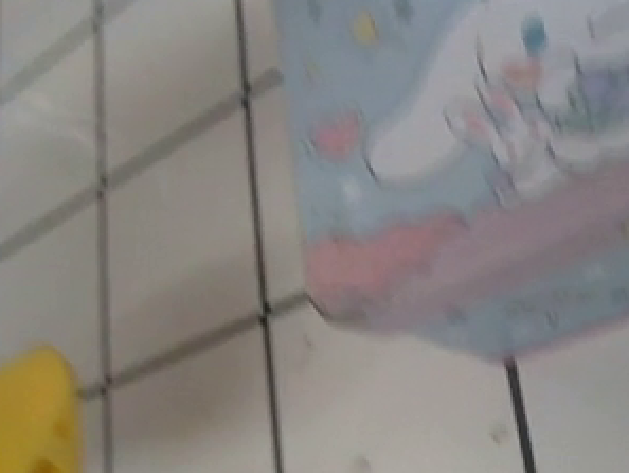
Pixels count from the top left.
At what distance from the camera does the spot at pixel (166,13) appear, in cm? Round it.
43 cm
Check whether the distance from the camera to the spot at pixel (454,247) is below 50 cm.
yes
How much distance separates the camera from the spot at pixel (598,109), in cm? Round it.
17 cm
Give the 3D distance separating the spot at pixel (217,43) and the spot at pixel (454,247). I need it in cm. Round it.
24 cm
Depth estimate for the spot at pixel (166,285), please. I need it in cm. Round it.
37 cm
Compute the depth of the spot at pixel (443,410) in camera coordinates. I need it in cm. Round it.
26 cm
